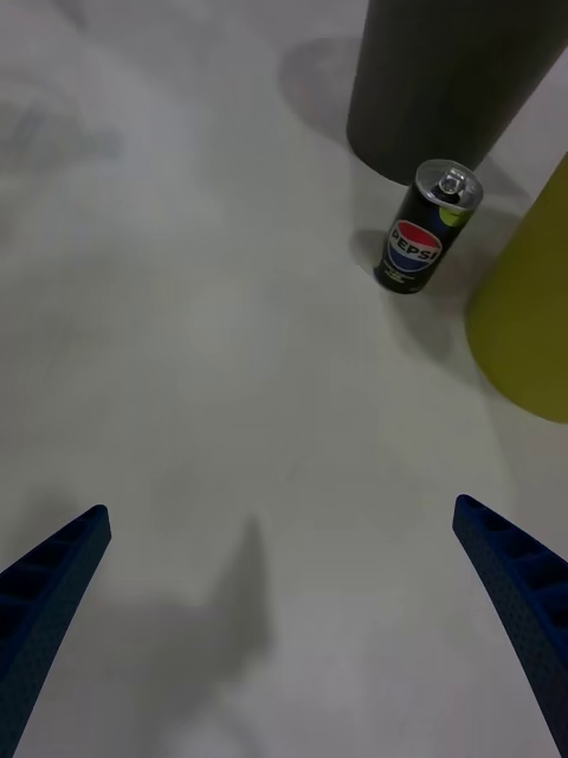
Could you tell me the width of the can located at [430, 229]? -> Close to 49 millimetres.
What's the distance from my viewpoint to the can located at [430, 229]? -> I'd say 350 millimetres.
How long is the can located at [430, 229] please? -> I'd say 112 millimetres.
